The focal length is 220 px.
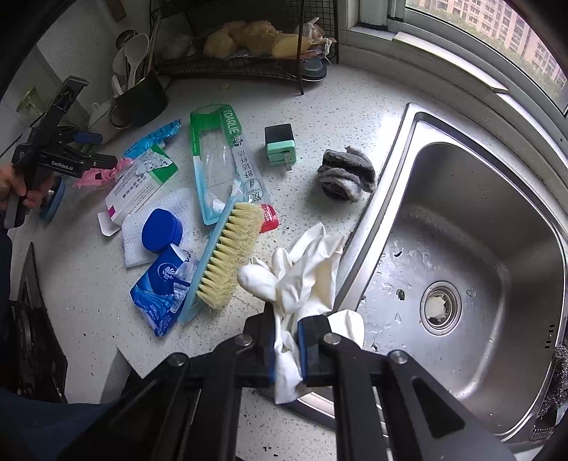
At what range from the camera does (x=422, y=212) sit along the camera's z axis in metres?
0.37

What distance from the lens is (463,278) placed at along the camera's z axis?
333 mm

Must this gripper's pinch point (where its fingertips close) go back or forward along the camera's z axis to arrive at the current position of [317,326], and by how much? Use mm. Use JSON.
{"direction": "back", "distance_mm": 41}

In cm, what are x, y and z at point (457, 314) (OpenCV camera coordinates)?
(35.2, 14.9, 31.5)

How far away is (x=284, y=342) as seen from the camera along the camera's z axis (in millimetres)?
86

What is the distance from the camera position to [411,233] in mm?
376

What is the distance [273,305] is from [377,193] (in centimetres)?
15.8

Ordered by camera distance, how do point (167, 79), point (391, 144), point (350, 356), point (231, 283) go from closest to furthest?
point (350, 356) → point (231, 283) → point (391, 144) → point (167, 79)

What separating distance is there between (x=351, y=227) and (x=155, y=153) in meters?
0.26

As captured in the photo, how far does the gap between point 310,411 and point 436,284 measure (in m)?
0.35

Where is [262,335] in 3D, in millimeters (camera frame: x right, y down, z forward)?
(-9, 38, 82)

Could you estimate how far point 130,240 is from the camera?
0.20 m

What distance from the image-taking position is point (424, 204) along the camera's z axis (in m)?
0.36

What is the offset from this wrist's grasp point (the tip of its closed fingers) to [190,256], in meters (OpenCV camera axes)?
(-0.085, -0.023, 0.050)

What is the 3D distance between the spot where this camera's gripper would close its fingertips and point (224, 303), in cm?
6.5

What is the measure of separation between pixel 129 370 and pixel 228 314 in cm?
20.3

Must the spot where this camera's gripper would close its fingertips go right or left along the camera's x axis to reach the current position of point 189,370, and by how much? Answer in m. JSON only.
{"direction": "left", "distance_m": 0.035}

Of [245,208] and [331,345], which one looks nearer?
[331,345]

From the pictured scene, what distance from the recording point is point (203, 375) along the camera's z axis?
0.201ft

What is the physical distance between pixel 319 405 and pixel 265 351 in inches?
4.71

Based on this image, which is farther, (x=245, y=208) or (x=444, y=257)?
(x=444, y=257)

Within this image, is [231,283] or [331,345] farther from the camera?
[231,283]

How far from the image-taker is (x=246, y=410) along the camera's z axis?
145 millimetres

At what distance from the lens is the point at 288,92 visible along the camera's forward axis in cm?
27.5

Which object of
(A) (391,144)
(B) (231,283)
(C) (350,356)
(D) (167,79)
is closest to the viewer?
(C) (350,356)

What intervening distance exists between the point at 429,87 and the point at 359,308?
0.42 meters

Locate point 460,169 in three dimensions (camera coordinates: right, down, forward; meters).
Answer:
(0.283, -0.116, 0.246)
